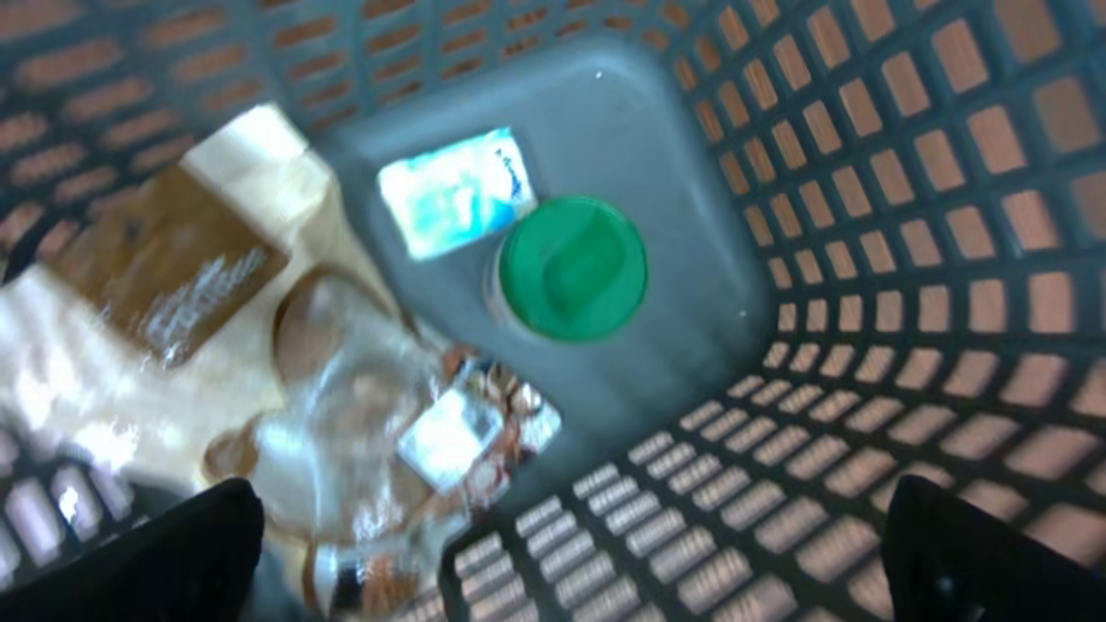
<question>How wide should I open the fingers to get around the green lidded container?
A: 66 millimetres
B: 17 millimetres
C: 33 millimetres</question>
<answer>A: 66 millimetres</answer>
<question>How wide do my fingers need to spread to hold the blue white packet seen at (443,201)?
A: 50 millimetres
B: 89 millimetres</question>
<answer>A: 50 millimetres</answer>
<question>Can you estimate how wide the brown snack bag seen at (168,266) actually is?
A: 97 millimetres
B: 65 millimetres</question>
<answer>B: 65 millimetres</answer>
